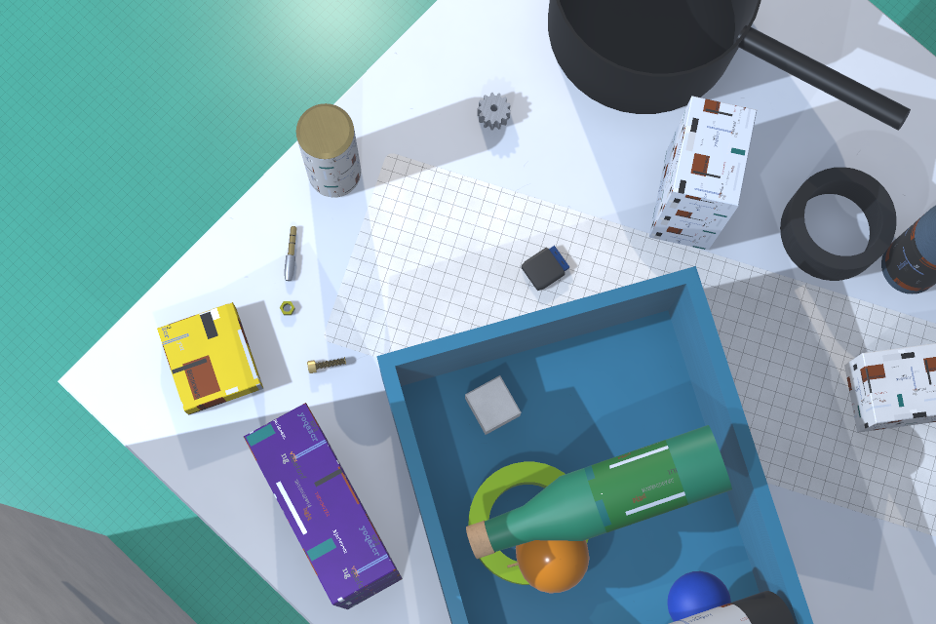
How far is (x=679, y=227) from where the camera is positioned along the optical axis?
1479mm

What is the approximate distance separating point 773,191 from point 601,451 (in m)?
0.316

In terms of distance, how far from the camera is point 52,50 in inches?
92.72

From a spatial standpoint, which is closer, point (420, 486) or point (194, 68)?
point (420, 486)

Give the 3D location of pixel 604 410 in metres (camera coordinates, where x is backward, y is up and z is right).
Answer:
(-1.495, -0.095, 0.132)

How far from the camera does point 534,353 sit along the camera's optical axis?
1.506m

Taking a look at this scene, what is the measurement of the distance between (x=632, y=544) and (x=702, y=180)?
35.3cm

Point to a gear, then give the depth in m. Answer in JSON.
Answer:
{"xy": [493, 111], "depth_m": 1.538}

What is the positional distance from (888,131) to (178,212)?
1.133 m

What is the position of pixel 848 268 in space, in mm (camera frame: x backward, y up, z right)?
(-1482, 41, 364)

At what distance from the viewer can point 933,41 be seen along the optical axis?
93.77 inches

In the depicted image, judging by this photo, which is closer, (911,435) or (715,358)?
(715,358)

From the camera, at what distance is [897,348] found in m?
1.448

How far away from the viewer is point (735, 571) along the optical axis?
1.466 m

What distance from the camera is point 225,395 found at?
1.467m

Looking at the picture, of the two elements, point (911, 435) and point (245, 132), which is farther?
point (245, 132)

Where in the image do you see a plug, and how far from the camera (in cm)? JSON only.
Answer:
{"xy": [545, 267], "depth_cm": 151.6}

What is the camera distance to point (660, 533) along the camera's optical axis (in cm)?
147.2

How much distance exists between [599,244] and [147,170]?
100.5 cm
